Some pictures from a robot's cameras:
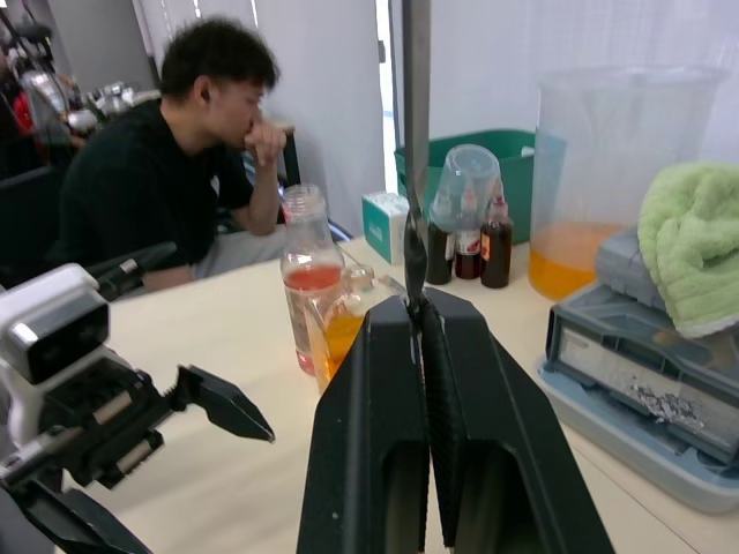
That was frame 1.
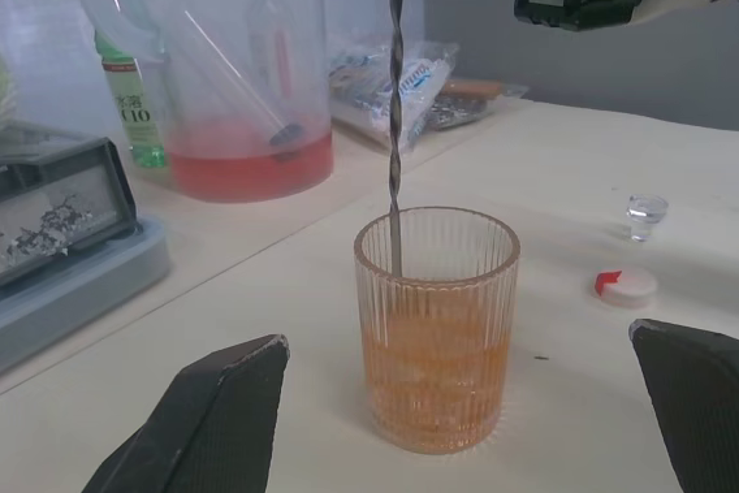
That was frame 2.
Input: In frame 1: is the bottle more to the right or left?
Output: right
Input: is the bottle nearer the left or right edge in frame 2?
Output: left
